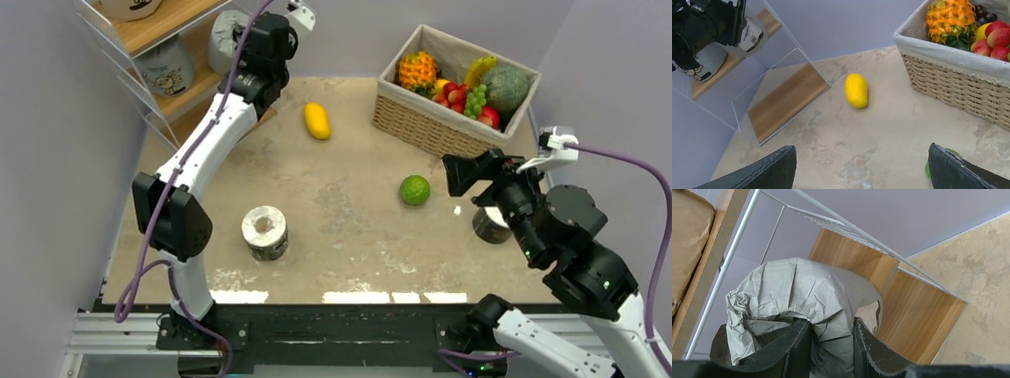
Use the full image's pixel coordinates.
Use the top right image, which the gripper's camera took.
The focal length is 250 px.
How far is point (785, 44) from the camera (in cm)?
93.6
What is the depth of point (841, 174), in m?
0.607
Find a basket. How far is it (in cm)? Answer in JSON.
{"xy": [985, 97], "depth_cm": 47.1}
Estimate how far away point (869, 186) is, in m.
0.558
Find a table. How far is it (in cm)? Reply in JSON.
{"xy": [909, 154], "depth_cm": 56.1}
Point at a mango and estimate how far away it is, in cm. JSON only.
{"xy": [857, 90], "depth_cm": 67.5}
